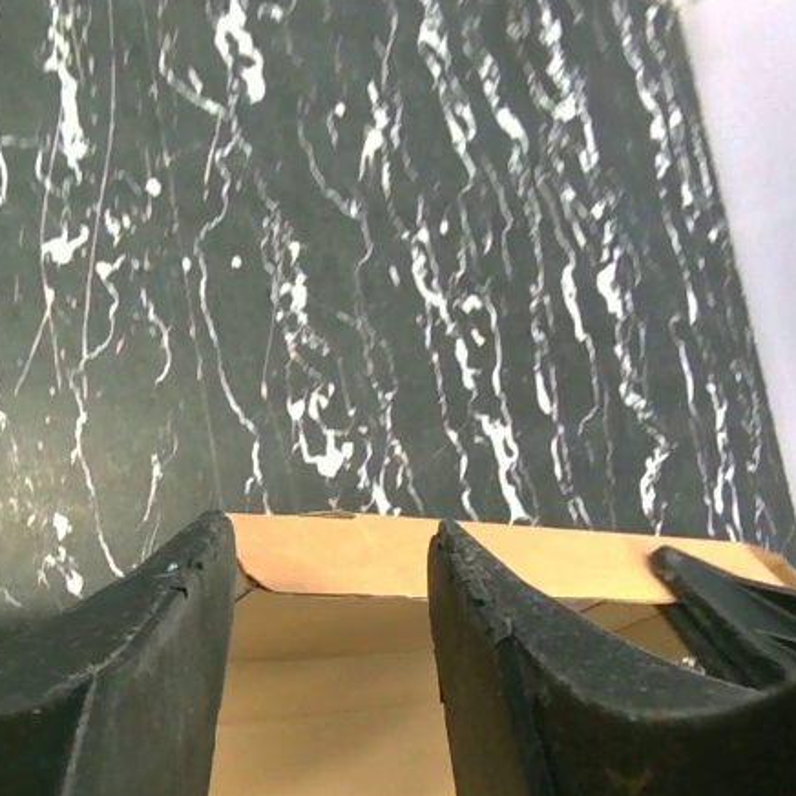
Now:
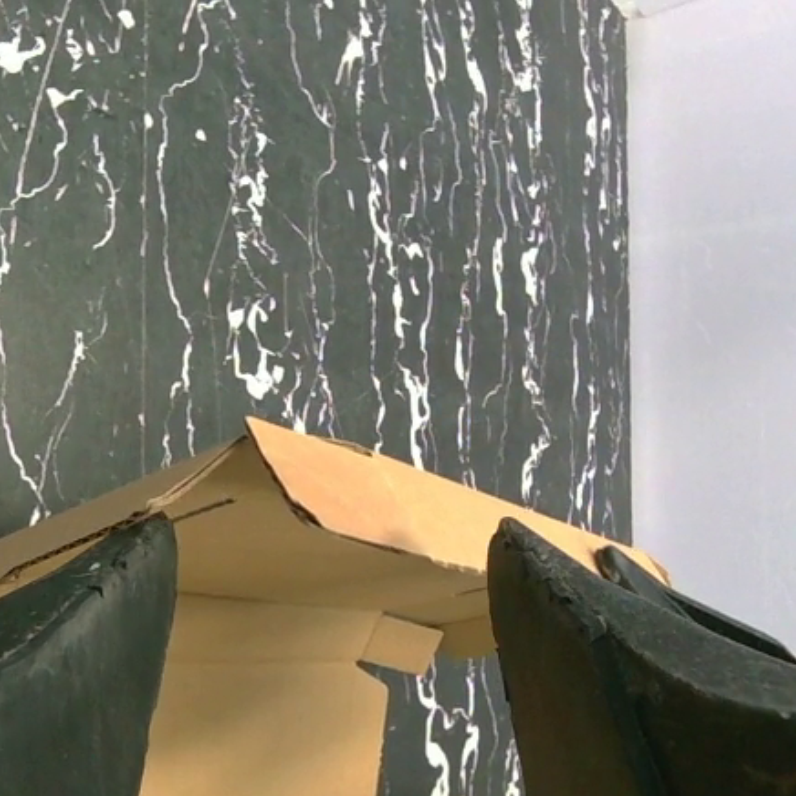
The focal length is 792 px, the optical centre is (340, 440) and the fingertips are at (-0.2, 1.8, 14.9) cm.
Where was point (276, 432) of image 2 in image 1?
[250, 520]
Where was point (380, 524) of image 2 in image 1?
[347, 576]
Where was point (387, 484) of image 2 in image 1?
[366, 539]
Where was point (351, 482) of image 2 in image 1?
[322, 546]
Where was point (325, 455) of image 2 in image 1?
[300, 528]
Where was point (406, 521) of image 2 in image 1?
[381, 568]
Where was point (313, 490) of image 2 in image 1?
[275, 560]
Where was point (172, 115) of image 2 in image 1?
[207, 253]
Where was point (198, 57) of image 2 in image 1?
[222, 198]
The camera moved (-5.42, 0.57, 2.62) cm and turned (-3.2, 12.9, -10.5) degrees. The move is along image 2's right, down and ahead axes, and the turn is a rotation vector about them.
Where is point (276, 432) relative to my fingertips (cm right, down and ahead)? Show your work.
Same point in image 1: (250, 520)
Lens distortion: small
With the camera's turn undone = (250, 520) rotated by (3.2, -12.9, 10.5) degrees = (53, 443)
Shift in x = 53 - 276 = -223 px
Pixels from centre = 53 - 340 = -287 px
Depth = (focal length · move right - pixels from centre · move ahead) / shift = (792 · (-5.42) - (-287) · 2.62) / (-223) = (-4292.64 - (-751.94)) / (-223) = -3540.7 / (-223) = 15.9 cm
Right of the camera = (x - centre x) · depth / focal length = (276 - 340) · 15.9 / 792 = -1.3 cm
Down from the camera = (y - centre y) · depth / focal length = (432 - 440) · 15.9 / 792 = -0.2 cm
Offset = (right, down, depth) - fingertips = (-1.3, -0.2, 15.9) - (-0.2, 1.8, 14.9) = (-1.1, -2.0, 1.0) cm
Between the fingers? no
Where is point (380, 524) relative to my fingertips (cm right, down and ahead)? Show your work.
Same point in image 1: (347, 576)
Lens distortion: small
With the camera's turn undone = (347, 576) rotated by (3.2, -12.9, 10.5) degrees = (146, 516)
Shift in x = 146 - 380 = -234 px
Pixels from centre = 146 - 340 = -194 px
Depth = (focal length · move right - pixels from centre · move ahead) / shift = (792 · (-5.42) - (-194) · 2.62) / (-234) = (-4292.64 - (-508.28)) / (-234) = -3784.36 / (-234) = 16.2 cm
Right of the camera = (x - centre x) · depth / focal length = (380 - 340) · 16.2 / 792 = 0.8 cm
Down from the camera = (y - centre y) · depth / focal length = (524 - 440) · 16.2 / 792 = 1.7 cm
Offset = (right, down, depth) - fingertips = (0.8, 1.7, 16.2) - (-0.2, 1.8, 14.9) = (1.0, -0.1, 1.3) cm
Between the fingers? maybe
